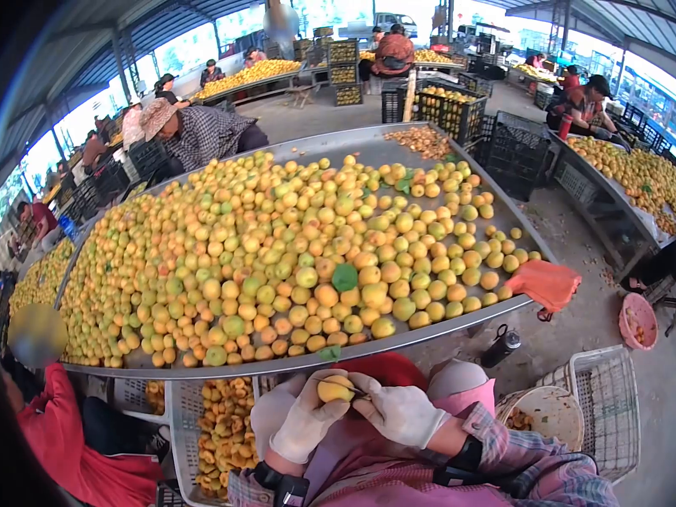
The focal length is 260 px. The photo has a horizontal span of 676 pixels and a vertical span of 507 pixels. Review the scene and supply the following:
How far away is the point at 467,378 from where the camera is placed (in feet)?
1.355

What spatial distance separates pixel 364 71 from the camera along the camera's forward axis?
263.3 centimetres

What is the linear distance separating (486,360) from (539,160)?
3.998 ft

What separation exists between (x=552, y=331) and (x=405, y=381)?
0.714 meters

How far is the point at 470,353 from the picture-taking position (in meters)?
0.854

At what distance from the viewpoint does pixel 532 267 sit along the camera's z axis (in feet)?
1.746

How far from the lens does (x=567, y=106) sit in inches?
47.58

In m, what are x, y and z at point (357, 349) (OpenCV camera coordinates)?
(0.035, 0.192, 0.492)

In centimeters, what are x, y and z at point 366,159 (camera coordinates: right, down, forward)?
(11.6, -41.0, 107.8)

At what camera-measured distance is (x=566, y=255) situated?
41.25 inches

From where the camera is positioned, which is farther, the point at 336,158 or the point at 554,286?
the point at 336,158

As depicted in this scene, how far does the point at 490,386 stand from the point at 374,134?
3.767ft

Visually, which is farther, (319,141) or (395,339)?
(319,141)

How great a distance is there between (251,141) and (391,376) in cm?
138.6

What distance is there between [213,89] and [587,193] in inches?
172.22

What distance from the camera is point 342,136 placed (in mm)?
1183

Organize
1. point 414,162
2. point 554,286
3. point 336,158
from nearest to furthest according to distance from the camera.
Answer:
point 554,286, point 414,162, point 336,158

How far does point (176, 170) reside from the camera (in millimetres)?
1603

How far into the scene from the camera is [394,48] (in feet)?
6.973

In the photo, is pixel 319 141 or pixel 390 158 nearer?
pixel 390 158

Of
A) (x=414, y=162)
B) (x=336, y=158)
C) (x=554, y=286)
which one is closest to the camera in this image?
(x=554, y=286)

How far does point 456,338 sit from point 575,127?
1.875m

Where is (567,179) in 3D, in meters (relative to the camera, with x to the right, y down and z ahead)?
(1.554, -0.529, 1.206)
